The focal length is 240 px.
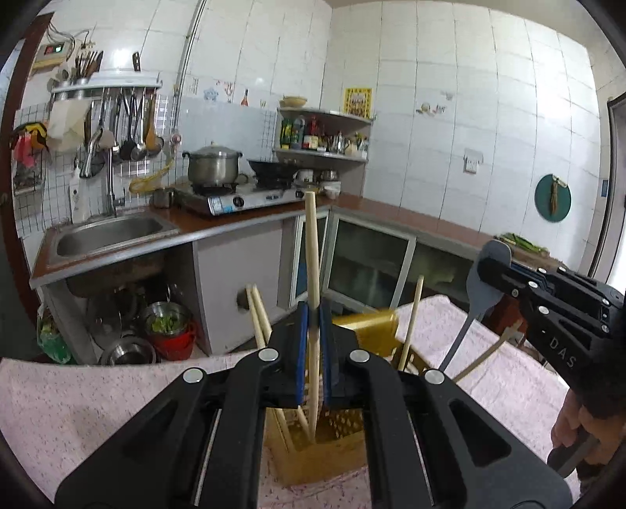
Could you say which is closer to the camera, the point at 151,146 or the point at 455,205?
the point at 151,146

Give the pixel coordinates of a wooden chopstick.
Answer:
(311,243)

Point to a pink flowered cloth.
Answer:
(78,411)

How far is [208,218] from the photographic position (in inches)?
36.15

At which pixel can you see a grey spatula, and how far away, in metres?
(475,290), 0.150 metres

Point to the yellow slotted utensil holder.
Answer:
(324, 458)

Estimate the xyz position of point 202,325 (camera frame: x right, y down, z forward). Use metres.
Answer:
(-0.482, 0.330, 0.940)

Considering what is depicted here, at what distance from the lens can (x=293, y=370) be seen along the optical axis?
7.4 centimetres

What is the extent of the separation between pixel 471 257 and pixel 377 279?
59.4 cm

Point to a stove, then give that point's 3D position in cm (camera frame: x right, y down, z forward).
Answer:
(242, 200), at (-30.0, -21.1, 99.4)

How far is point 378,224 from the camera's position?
1.327 m

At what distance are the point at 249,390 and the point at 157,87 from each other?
4.287 ft

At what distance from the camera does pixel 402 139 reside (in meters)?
1.630

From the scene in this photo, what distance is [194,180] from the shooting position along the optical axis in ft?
3.140

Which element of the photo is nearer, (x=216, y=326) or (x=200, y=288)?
(x=200, y=288)

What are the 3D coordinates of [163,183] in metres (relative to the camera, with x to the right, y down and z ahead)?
(-0.804, -0.357, 1.088)

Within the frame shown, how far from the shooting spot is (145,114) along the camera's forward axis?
816 millimetres

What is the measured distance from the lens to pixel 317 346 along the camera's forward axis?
0.387ft

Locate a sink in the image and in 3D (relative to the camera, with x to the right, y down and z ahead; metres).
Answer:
[109,235], at (-0.795, -0.054, 0.698)

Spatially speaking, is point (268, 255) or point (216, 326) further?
point (268, 255)

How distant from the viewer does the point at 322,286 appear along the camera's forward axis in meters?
1.653

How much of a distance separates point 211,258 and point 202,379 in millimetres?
934

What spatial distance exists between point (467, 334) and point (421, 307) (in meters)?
0.131
